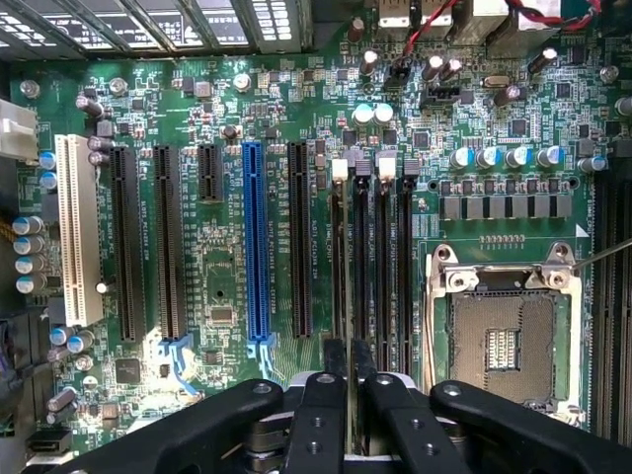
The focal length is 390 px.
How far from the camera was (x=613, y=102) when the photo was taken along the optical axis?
7.06 inches

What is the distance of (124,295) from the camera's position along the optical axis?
0.178 metres

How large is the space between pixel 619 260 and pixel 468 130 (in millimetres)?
95

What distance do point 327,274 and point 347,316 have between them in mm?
22

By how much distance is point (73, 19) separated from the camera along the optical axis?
178mm

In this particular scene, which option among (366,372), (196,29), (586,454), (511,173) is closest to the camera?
(586,454)

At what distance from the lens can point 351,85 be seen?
0.588 ft

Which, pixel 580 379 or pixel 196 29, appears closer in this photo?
pixel 196 29

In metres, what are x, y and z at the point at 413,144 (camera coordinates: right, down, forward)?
(0.046, -0.045, 0.180)

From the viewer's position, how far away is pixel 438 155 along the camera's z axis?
7.12 inches

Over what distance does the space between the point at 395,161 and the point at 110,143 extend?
0.433ft

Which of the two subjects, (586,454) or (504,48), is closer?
(586,454)

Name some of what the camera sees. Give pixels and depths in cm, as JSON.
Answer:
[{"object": "ram", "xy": [339, 297], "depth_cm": 18.3}, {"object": "socket", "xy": [503, 341], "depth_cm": 18.5}, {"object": "motherboard", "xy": [226, 268], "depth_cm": 18.5}]

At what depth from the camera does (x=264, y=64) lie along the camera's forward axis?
0.179 meters

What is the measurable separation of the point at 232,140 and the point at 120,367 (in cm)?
12.2

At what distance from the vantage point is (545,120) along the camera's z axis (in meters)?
0.180

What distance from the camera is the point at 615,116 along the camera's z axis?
180mm

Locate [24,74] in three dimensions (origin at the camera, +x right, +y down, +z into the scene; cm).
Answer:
(-13.5, -7.8, 17.8)
